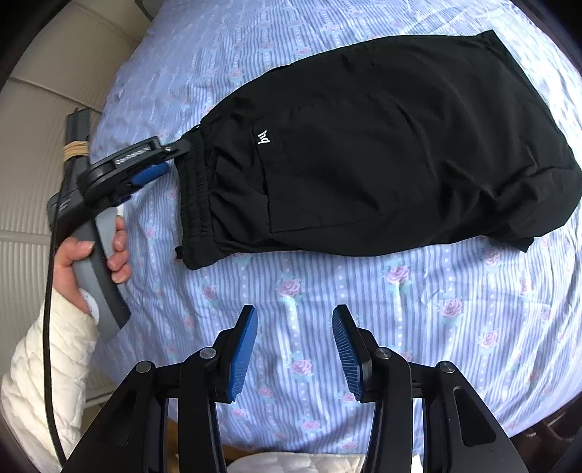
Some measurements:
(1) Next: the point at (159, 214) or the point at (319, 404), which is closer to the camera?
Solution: point at (319, 404)
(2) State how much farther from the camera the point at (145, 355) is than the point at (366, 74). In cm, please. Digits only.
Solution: 11.5
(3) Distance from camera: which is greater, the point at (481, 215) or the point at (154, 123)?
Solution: point at (154, 123)
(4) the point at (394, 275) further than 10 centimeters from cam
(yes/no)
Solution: yes
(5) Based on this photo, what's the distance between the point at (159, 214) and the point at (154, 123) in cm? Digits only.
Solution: 19.7
